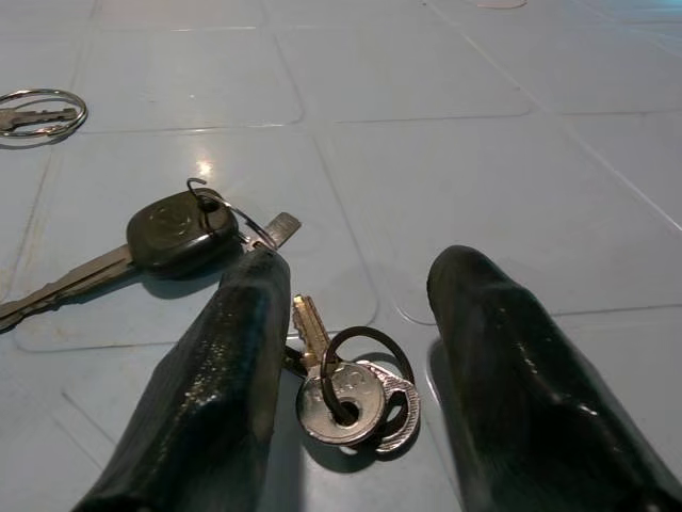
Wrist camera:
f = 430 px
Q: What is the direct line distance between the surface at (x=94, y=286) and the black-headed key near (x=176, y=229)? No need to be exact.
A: Straight line: 3 centimetres.
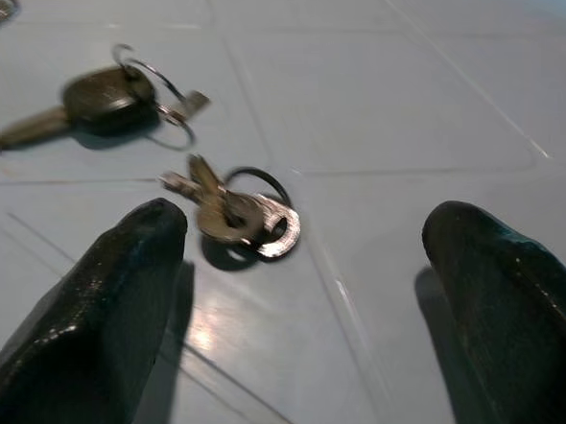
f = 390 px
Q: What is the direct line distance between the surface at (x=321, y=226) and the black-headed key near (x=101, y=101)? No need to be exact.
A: Straight line: 9 centimetres.
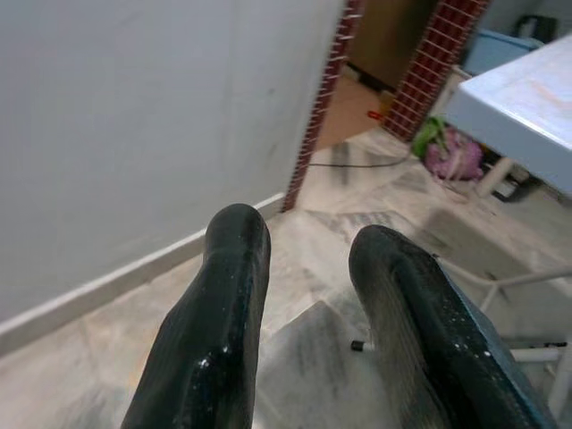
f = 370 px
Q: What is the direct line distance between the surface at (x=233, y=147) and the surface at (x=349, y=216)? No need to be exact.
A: Straight line: 60 centimetres.
